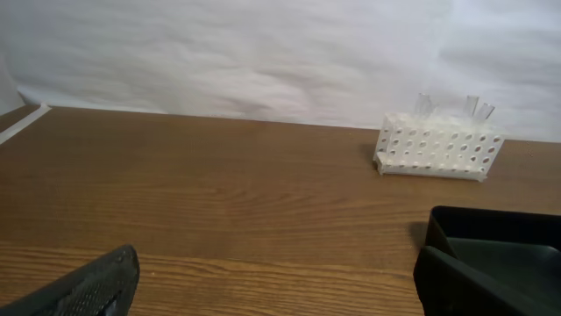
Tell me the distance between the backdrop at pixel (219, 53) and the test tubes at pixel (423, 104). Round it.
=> I get 44 cm.
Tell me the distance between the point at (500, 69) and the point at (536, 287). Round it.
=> I get 45 cm.
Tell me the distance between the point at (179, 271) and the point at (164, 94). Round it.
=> I get 44 cm.
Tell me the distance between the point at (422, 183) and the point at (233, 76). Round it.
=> I get 41 cm.
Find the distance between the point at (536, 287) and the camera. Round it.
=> Around 29 cm.
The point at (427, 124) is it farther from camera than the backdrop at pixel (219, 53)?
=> No.
